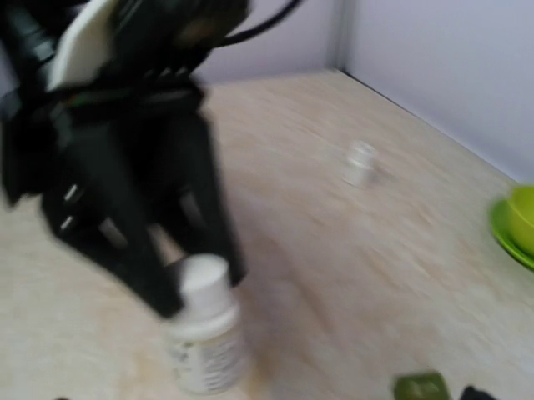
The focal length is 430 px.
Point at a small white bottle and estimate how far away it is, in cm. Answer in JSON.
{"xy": [206, 341], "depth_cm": 16.3}
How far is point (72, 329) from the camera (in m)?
0.333
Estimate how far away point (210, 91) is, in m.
0.751
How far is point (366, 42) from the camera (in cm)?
85.7
